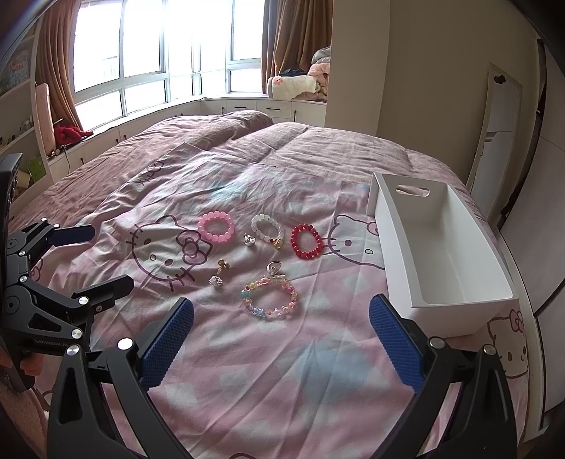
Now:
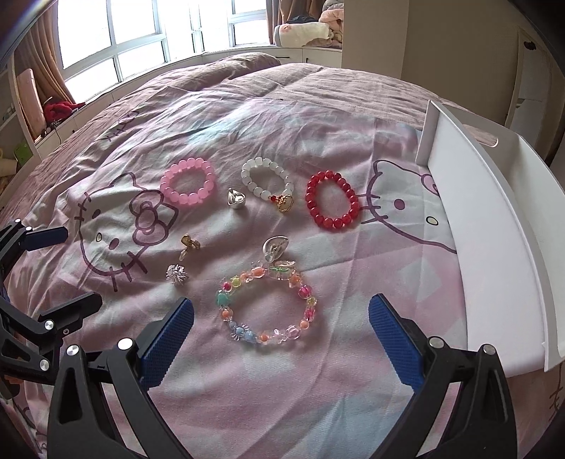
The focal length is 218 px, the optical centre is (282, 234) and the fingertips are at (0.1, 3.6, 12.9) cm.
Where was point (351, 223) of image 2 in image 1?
[317, 255]
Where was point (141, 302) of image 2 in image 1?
[191, 297]
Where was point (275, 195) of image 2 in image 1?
[272, 239]
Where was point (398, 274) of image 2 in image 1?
[342, 281]
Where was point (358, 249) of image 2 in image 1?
[320, 268]
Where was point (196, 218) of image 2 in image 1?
[224, 250]
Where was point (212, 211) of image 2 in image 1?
[234, 246]
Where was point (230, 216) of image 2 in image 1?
[245, 250]
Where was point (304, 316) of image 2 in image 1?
[290, 301]
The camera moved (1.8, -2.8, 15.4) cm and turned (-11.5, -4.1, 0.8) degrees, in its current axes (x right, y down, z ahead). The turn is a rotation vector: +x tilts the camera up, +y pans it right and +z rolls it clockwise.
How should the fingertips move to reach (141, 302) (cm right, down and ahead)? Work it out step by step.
Match in image 1: (191, 297)
Lens distortion: too large to triangulate
Depth by eye ≈ 15.9 cm
Right of the camera ≈ -12.8 cm
Down from the camera ≈ 6.1 cm
Offset = (right, down, depth) - fingertips = (-12.8, 6.1, 15.9) - (0.1, 3.6, 12.9) = (-12.9, 2.5, 3.0) cm
Would the fingertips close on that exact spot? no
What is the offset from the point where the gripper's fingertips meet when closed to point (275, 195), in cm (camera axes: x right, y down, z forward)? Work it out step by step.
Match in image 1: (272, 239)
Lens distortion: too large to triangulate
Depth by eye ≈ 23.0 cm
Right of the camera = (x - centre x) × depth / focal length = (275 - 282) × 23.0 / 218 = -0.7 cm
Down from the camera = (y - centre y) × depth / focal length = (195 - 234) × 23.0 / 218 = -4.1 cm
Offset = (right, down, depth) - fingertips = (-0.7, -4.1, 23.0) - (0.1, 3.6, 12.9) = (-0.8, -7.7, 10.1) cm
Would the fingertips close on that exact spot? no
